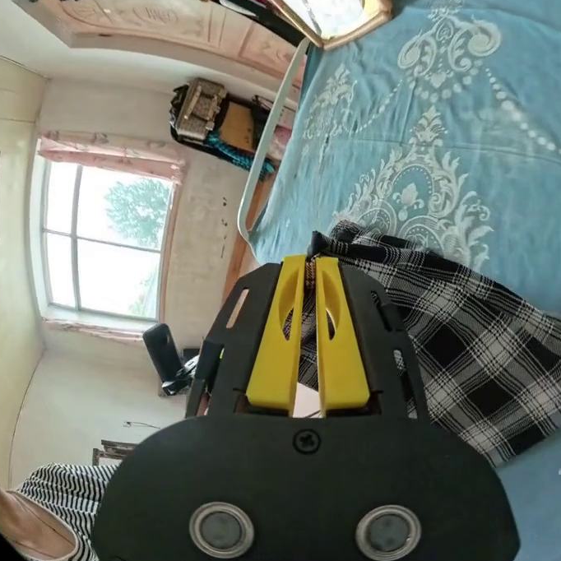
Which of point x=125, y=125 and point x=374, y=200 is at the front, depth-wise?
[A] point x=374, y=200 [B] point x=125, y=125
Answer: [A] point x=374, y=200
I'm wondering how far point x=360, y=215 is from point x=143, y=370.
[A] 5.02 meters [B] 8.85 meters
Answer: [A] 5.02 meters
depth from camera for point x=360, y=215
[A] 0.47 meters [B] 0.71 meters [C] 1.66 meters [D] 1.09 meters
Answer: [A] 0.47 meters
